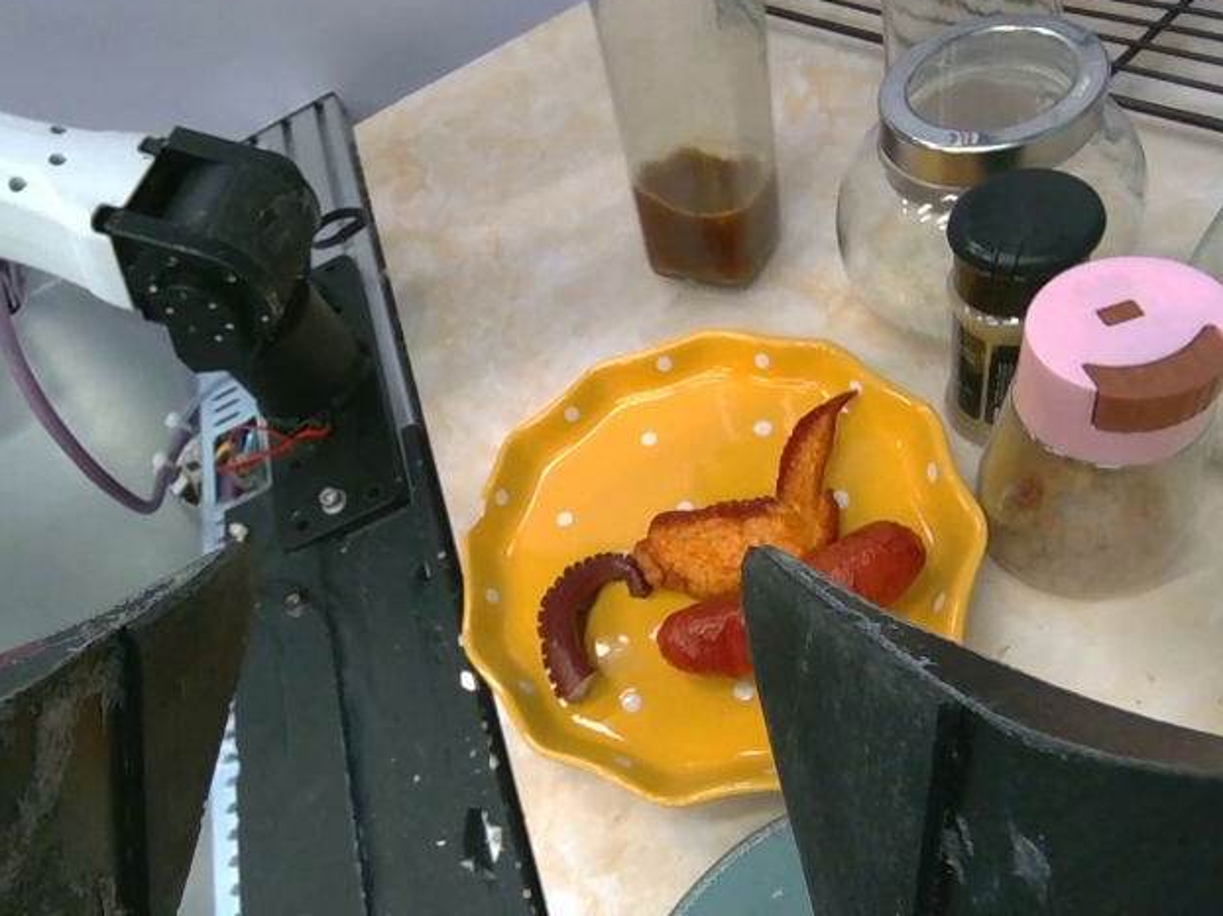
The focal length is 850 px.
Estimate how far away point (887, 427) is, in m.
0.325
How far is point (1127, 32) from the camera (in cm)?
40.0
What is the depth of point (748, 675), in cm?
28.7
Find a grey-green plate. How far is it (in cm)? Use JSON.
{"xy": [752, 875], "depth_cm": 25.9}
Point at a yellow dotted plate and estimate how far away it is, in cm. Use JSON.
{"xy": [659, 439], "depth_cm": 37.0}
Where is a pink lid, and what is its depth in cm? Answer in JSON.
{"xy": [1133, 321], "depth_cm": 21.6}
